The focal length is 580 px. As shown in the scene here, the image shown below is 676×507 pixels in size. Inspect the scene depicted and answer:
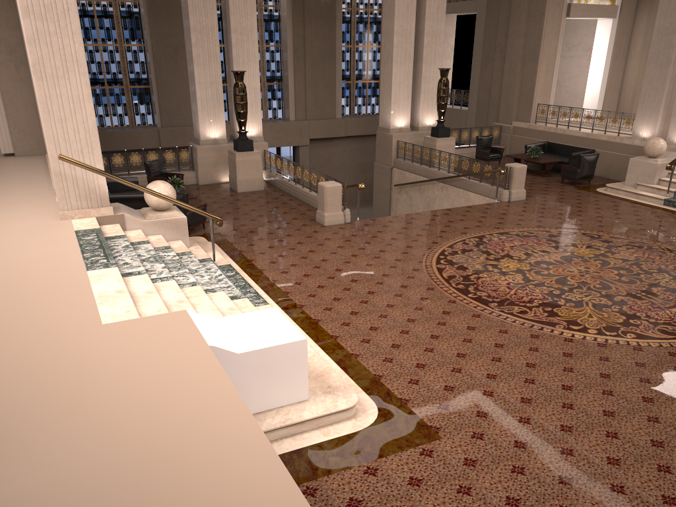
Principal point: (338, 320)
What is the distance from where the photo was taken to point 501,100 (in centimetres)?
1975

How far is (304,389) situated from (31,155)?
11.5m

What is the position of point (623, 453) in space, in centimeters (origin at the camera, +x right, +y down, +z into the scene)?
(254, 118, 518)

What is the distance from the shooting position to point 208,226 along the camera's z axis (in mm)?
11759

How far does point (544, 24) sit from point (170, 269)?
51.1 ft

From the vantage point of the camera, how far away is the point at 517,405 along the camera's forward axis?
587 cm

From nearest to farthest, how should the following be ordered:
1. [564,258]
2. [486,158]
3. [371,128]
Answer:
[564,258], [486,158], [371,128]

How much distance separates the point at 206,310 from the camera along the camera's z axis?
656cm

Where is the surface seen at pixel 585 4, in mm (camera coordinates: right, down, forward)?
(8059, -10251, 18909)

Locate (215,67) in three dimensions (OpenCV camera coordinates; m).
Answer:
(-3.10, -6.41, 14.73)

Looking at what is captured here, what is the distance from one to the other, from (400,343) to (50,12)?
245 inches

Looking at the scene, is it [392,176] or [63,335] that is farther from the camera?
[392,176]

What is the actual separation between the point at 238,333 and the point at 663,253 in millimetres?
8370

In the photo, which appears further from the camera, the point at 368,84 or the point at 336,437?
the point at 368,84

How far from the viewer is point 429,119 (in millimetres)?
18040

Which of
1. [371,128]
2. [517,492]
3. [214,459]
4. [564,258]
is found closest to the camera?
[214,459]

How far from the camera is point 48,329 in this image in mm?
5221

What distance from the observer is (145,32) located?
64.8ft

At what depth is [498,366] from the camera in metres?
6.61

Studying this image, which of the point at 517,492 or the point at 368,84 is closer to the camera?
the point at 517,492

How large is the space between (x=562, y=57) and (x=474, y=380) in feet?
73.9

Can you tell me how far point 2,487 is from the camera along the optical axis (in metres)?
3.34

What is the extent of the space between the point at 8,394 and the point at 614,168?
639 inches
